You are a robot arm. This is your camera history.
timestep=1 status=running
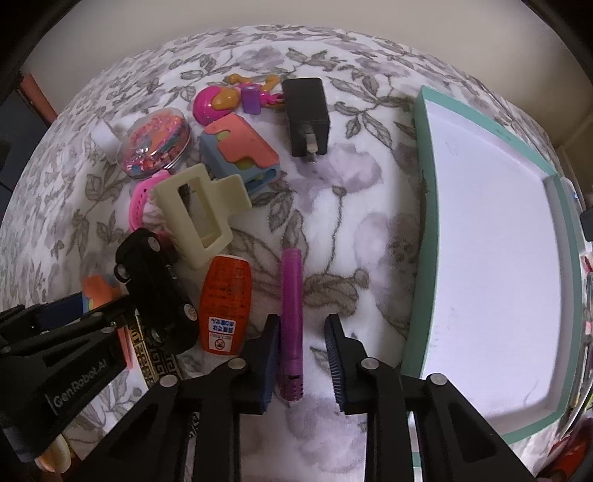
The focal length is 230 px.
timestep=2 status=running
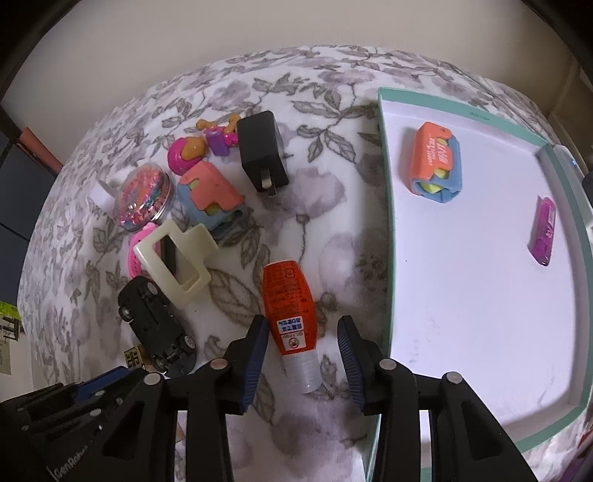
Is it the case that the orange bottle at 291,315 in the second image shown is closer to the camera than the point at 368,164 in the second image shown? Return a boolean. True
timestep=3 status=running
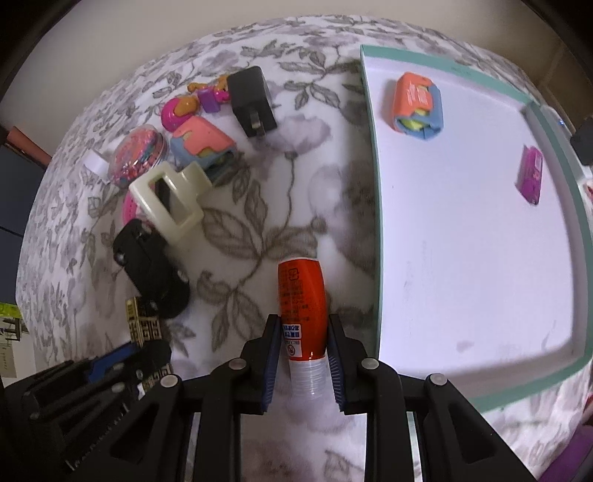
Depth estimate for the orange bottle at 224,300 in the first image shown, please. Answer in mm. Approximately 108 millimetres.
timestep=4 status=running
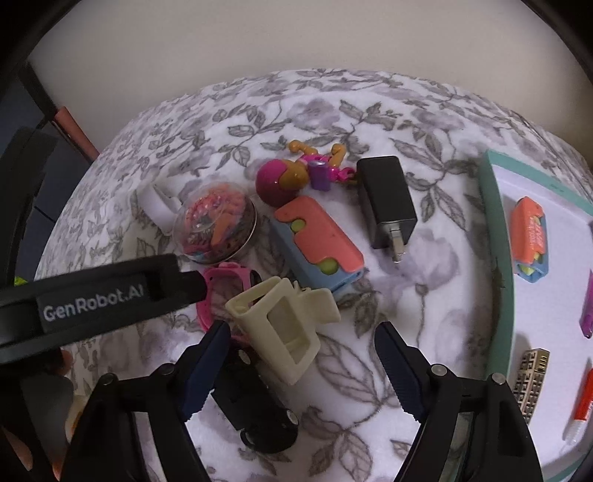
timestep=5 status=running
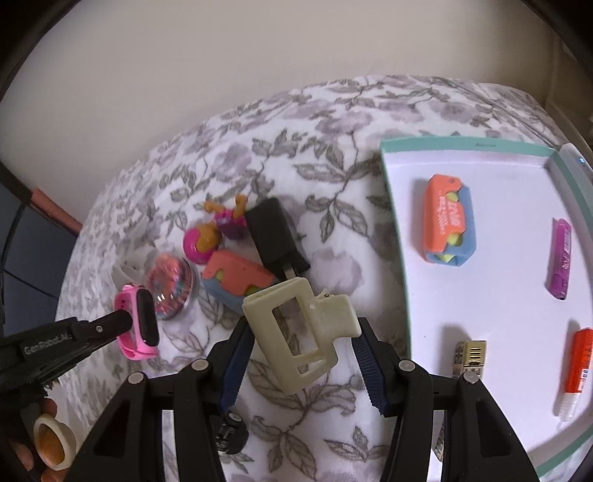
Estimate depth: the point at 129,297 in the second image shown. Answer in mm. Approximately 121 millimetres.
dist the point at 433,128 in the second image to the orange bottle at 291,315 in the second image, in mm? Approximately 174 millimetres.
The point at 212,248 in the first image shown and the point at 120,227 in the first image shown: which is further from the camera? The point at 120,227 in the first image shown.
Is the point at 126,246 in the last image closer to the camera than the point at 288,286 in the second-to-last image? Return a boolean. False
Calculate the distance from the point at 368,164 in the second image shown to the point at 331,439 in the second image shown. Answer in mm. Approximately 193 millimetres.
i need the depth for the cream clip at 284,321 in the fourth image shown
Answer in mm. Approximately 116 millimetres.
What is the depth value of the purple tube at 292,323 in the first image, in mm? Approximately 111 millimetres.
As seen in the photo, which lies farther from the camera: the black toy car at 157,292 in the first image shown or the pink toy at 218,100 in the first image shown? The pink toy.
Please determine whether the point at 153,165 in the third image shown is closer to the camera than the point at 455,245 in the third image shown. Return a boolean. False
